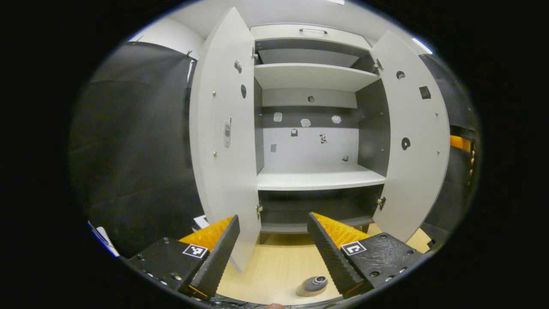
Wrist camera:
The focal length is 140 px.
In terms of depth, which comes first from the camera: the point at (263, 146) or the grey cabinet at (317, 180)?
Pretty sure it's the grey cabinet at (317, 180).
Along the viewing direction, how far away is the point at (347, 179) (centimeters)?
40 cm from the camera.
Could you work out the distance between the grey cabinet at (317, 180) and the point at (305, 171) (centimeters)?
About 13 cm, straight-line.
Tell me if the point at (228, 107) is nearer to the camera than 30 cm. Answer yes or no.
yes
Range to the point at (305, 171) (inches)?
Maybe 21 in.
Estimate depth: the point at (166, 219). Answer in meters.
Close to 0.58 m.
